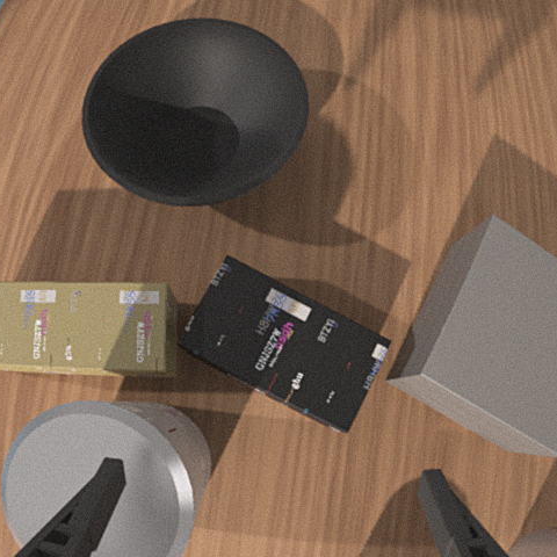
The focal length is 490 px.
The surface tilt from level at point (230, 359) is 0 deg.
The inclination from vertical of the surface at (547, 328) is 90 deg.
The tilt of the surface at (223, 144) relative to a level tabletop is 0 deg.
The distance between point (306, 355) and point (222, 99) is 17 centimeters.
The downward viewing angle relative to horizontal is 75 deg.
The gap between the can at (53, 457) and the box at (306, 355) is 3 centimeters.
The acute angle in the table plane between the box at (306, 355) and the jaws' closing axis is 25 deg.
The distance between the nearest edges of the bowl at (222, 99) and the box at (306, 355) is 3 centimeters.
